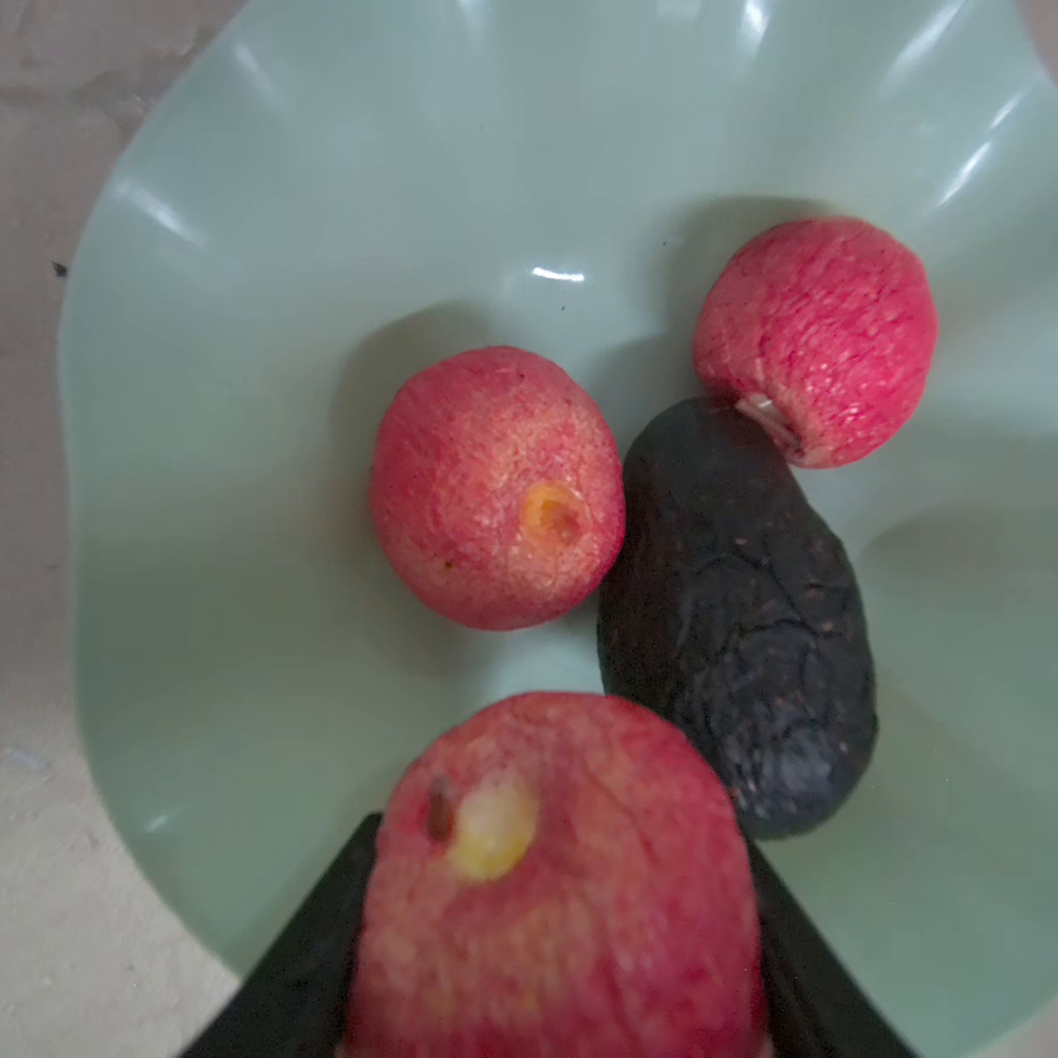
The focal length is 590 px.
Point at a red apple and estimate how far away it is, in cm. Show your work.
Position in the image: (813, 343)
Edge pixels: (735, 254), (913, 411)
Apparent size = sqrt((913 - 735)**2 + (411 - 254)**2) = 237 px
Real size ~ 5.4 cm
Depth = focal length * real size / apparent size = 590 * 5.4 / 237 = 13.4 cm
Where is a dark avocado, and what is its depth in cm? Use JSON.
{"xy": [731, 604], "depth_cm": 11.5}
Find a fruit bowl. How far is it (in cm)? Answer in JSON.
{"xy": [407, 182], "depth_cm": 12.3}
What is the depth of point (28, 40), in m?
0.15
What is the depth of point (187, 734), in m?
0.10
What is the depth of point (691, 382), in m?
0.17
